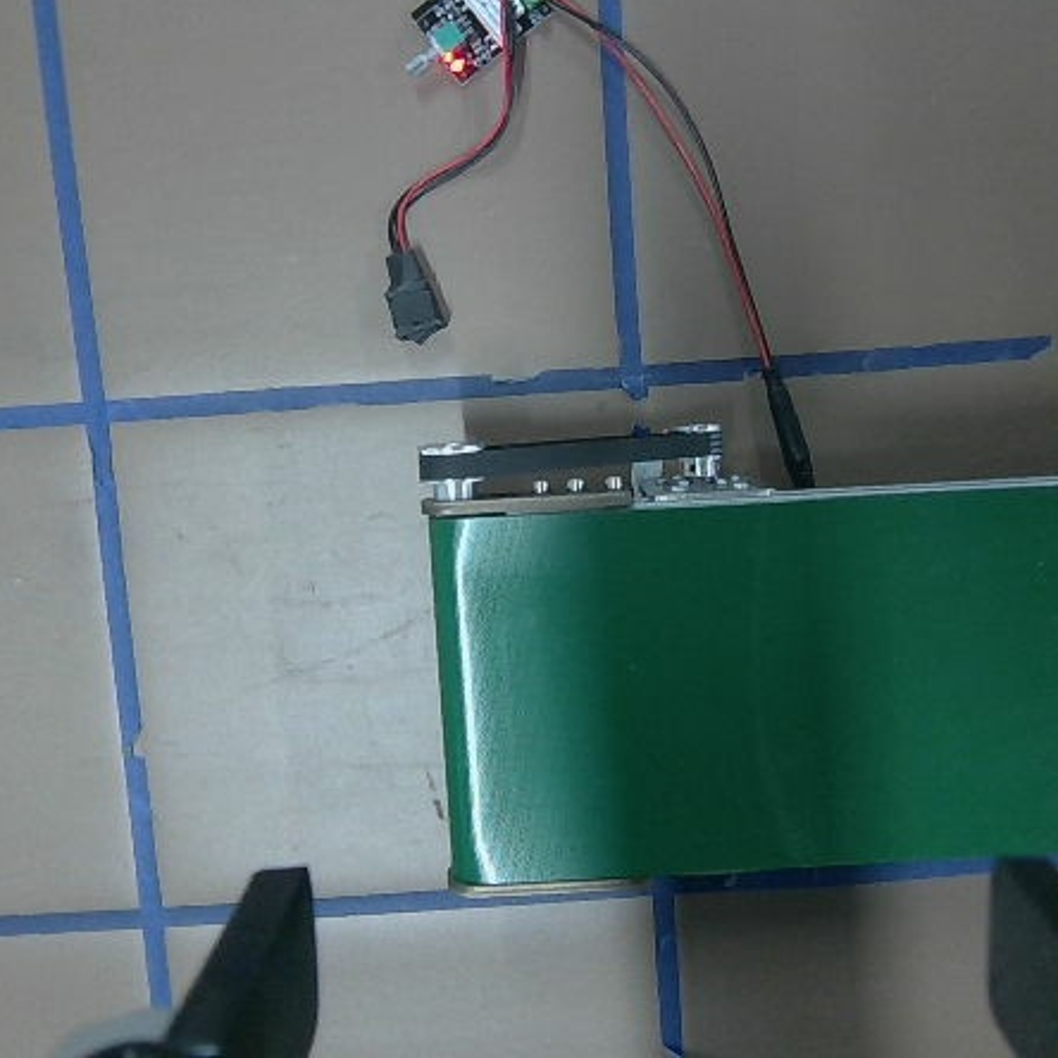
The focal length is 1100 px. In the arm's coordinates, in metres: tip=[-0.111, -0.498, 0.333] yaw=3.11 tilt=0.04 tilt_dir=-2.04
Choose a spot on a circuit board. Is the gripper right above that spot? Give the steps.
Circuit board: at (458, 20)
Going straight down, the gripper lands at: (584, 583)
Error right in the image ~ -0.046 m
Error up in the image ~ 0.232 m
Image right, in the arm's axes = (cos(yaw), sin(yaw)) = (cos(3.11), sin(3.11)) = (-1.000, 0.032)
Image up, in the arm's axes = (-sin(yaw), cos(yaw)) = (-0.032, -1.000)
Move = error right * image right + error up * image up = -0.046 * (-1.000, 0.032) + 0.232 * (-0.032, -1.000) = (0.039, -0.233) m
Goal = tip + move = (-0.111, -0.498) + (0.039, -0.233) = (-0.072, -0.731) m
Distance to move = sqrt(0.039**2 + (-0.233)**2) = 0.236 m
Lined up (within 0.02 m)? 0.236 >= 0.02, so no
